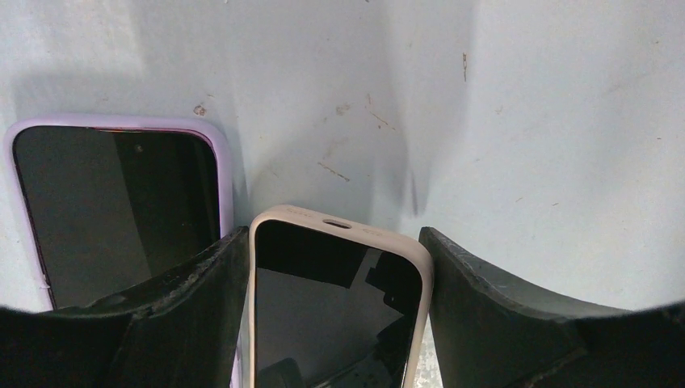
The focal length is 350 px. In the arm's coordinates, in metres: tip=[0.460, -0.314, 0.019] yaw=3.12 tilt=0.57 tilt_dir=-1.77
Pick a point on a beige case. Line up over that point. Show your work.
Beige case: at (428, 277)
Going straight down, the gripper lands at: (339, 236)
Error right in the image ≈ 0.030 m
Error up in the image ≈ -0.005 m
Image right, in the arm's axes = (cos(yaw), sin(yaw)) = (cos(3.12), sin(3.12)) = (-1.000, 0.022)
Image up, in the arm's axes = (-sin(yaw), cos(yaw)) = (-0.022, -1.000)
Move = error right × image right + error up × image up = 0.030 × (-1.000, 0.022) + (-0.005) × (-0.022, -1.000) = (-0.030, 0.006) m
Goal = tip + move = (0.460, -0.314) + (-0.030, 0.006) = (0.430, -0.308) m
Length of the move = √((-0.030)² + 0.006²) = 0.031 m
Lined up already (within 0.02 m)? 0.031 ≥ 0.02, so no
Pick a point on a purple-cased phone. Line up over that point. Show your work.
Purple-cased phone: at (113, 202)
Going straight down, the gripper lands at: (339, 236)
Error right in the image ≈ -0.085 m
Error up in the image ≈ 0.020 m
Image right, in the arm's axes = (cos(yaw), sin(yaw)) = (cos(3.12), sin(3.12)) = (-1.000, 0.022)
Image up, in the arm's axes = (-sin(yaw), cos(yaw)) = (-0.022, -1.000)
Move = error right × image right + error up × image up = -0.085 × (-1.000, 0.022) + 0.020 × (-0.022, -1.000) = (0.085, -0.022) m
Goal = tip + move = (0.460, -0.314) + (0.085, -0.022) = (0.545, -0.336) m
Length of the move = √(0.085² + (-0.022)²) = 0.088 m
Lined up already (within 0.02 m)? 0.088 ≥ 0.02, so no
